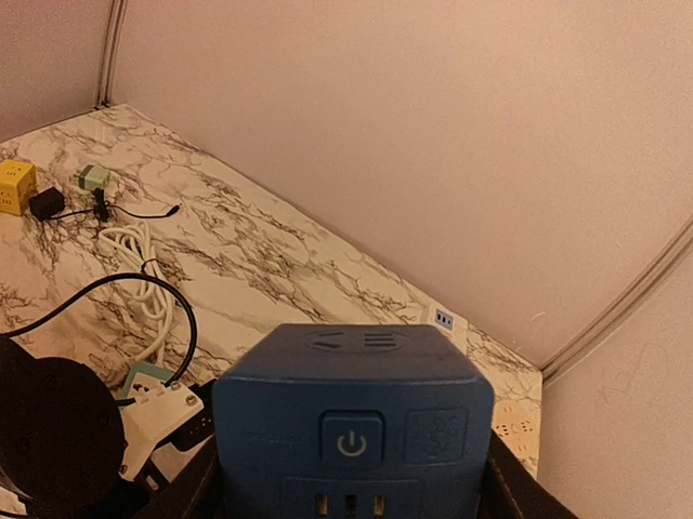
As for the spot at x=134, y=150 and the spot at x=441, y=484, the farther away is the spot at x=134, y=150.
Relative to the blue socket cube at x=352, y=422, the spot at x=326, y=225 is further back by 63 centimetres.
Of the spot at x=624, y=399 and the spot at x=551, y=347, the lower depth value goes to the spot at x=624, y=399.
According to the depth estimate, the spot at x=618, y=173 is 46 centimetres from the camera.
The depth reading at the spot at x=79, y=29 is 58 centimetres.
